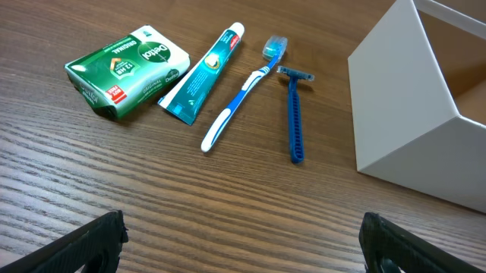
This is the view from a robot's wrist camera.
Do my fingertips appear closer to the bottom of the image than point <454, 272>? No.
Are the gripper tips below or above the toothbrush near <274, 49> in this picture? Below.
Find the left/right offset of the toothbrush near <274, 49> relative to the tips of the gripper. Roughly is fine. Right: 4 centimeters.
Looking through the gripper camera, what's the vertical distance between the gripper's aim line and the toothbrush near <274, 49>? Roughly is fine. Up: 4 centimeters.
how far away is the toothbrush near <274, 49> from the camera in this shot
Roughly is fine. About 30 centimeters.
